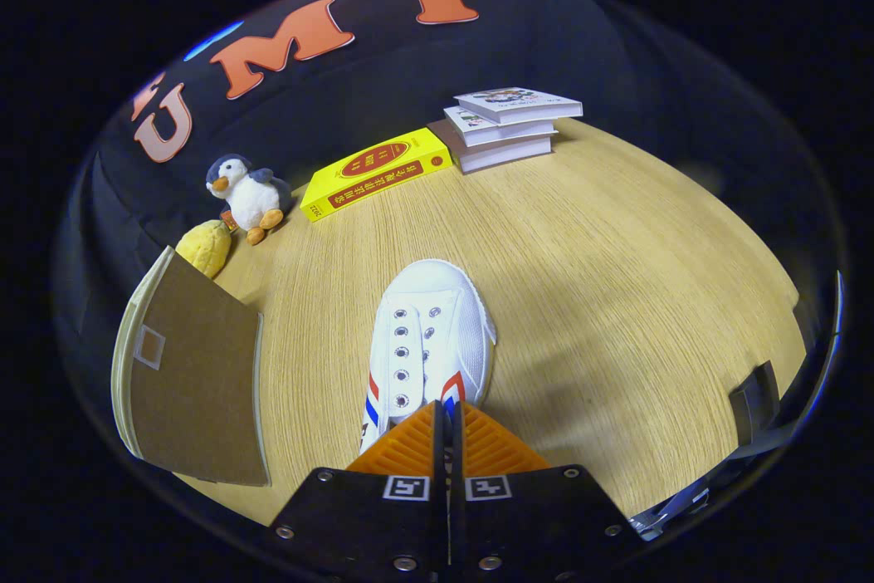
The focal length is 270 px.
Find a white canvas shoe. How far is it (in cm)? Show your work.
Location: (432, 342)
Edge pixels: (370, 352), (491, 367)
Apparent size = sqrt((491 - 370)^2 + (367 - 352)^2) = 122 px
True size ≈ 7.8 cm
Distance = focal length * true size / apparent size = 270 * 7.8 / 122 = 17.3 cm
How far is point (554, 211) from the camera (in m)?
0.275
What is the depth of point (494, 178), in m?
0.355
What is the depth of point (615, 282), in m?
0.198
